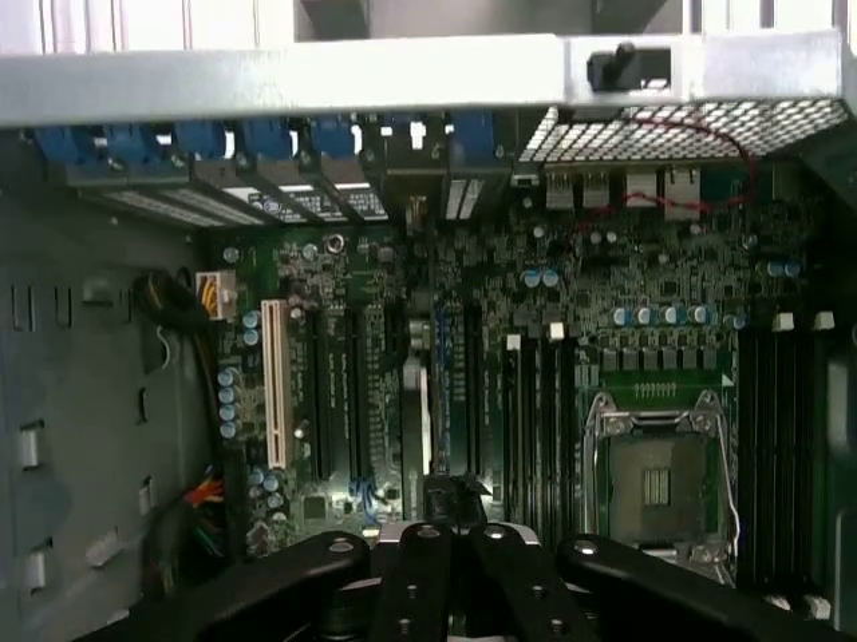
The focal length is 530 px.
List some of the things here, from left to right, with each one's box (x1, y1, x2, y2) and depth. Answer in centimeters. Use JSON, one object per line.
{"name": "blue plastic latch", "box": [35, 127, 98, 165], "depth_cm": 15.5}
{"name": "blue plastic latch", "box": [104, 124, 162, 165], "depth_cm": 15.4}
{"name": "blue plastic latch", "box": [174, 120, 226, 159], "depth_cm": 15.5}
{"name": "blue capacitor", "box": [218, 405, 236, 421], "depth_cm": 27.1}
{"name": "blue capacitor", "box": [218, 388, 236, 404], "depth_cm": 27.2}
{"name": "blue capacitor", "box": [220, 421, 237, 440], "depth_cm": 27.3}
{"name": "blue plastic latch", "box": [240, 118, 293, 160], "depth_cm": 15.4}
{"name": "blue capacitor", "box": [242, 310, 261, 329], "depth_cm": 27.1}
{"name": "white PCI slot", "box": [261, 301, 293, 468], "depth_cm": 26.5}
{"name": "black RAM slot", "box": [304, 310, 333, 480], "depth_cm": 27.7}
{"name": "blue plastic latch", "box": [311, 116, 355, 159], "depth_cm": 15.5}
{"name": "black RAM slot", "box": [344, 308, 371, 479], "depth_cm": 27.6}
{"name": "blue plastic latch", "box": [451, 111, 495, 163], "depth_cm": 15.5}
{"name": "black RAM slot", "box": [463, 305, 485, 476], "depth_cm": 27.5}
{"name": "blue capacitor", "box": [521, 269, 541, 289], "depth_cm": 26.6}
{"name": "red wire", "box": [592, 118, 755, 215], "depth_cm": 26.7}
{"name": "blue capacitor", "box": [612, 308, 631, 328], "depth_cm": 26.8}

